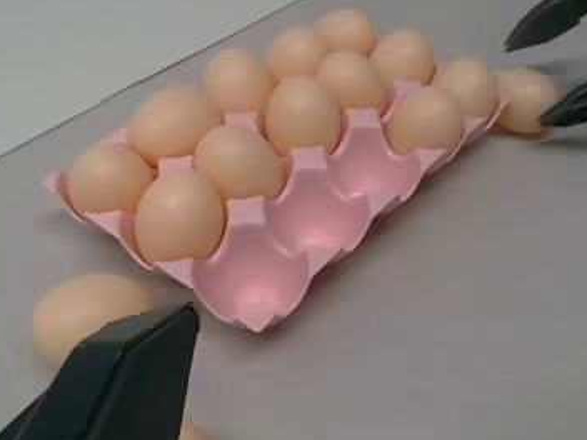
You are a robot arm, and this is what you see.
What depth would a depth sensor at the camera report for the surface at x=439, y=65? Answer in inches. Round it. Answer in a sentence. Its depth is about 17 inches.
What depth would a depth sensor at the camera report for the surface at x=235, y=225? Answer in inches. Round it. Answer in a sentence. Its depth is about 11 inches.
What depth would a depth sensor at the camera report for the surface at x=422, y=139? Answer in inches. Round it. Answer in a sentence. Its depth is about 13 inches.
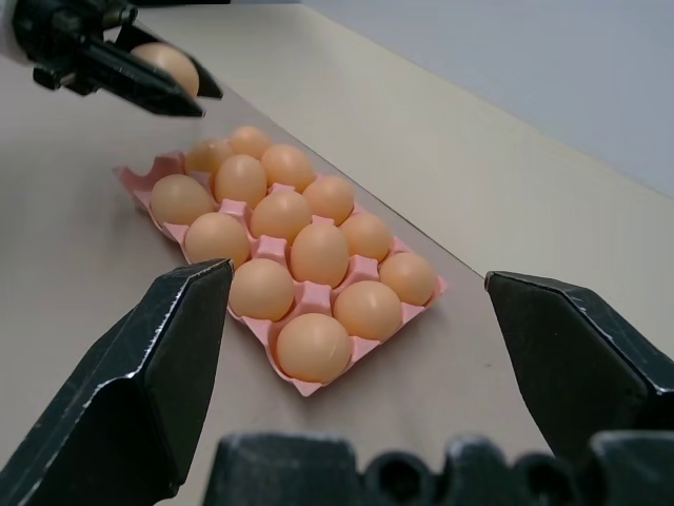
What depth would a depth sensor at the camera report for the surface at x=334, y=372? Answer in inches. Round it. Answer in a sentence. Its depth is about 9 inches.
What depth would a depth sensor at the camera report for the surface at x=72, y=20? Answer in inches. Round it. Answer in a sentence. Its depth is about 9 inches.
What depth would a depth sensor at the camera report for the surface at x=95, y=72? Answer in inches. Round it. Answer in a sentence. Its depth is about 9 inches.
